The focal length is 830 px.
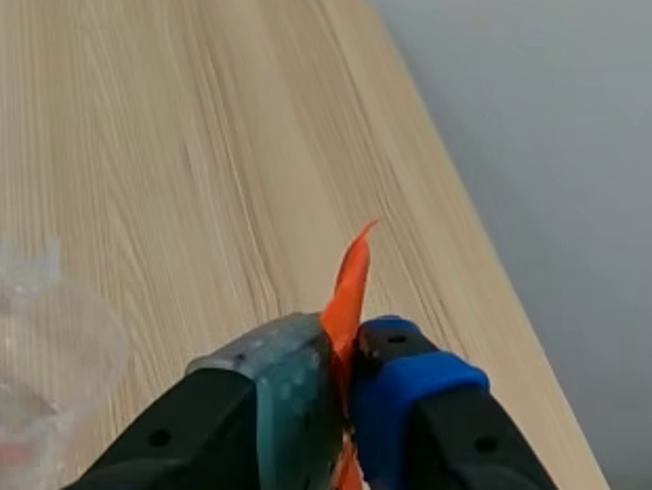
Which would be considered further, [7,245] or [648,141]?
[648,141]

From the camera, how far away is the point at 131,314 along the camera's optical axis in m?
0.535

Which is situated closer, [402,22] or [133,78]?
[133,78]

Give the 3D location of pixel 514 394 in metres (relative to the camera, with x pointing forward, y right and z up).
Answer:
(0.609, 0.143, -0.113)

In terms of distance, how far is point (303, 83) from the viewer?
79.4 centimetres

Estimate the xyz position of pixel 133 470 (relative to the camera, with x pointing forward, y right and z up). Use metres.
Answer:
(0.082, -0.019, -0.022)

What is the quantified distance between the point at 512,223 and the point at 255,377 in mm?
1018

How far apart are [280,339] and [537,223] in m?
1.000

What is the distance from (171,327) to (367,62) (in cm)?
42.9

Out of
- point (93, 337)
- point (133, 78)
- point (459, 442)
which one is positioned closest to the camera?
point (459, 442)

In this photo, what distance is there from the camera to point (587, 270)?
108.7 centimetres

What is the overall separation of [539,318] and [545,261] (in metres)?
0.104

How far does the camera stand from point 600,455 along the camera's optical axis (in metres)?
1.291

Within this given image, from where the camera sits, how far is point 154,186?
0.625m

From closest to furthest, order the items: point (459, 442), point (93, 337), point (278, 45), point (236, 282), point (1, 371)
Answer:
point (459, 442), point (93, 337), point (1, 371), point (236, 282), point (278, 45)

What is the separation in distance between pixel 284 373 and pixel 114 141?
0.561 m

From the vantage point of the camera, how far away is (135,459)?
0.085 meters

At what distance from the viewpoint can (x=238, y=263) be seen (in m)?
0.599

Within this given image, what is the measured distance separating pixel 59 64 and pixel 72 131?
0.078 metres

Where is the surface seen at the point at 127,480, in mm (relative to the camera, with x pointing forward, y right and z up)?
(80, -19, -23)

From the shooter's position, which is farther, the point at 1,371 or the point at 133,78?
the point at 133,78

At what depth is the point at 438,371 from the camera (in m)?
0.104

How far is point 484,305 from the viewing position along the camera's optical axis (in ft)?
2.185
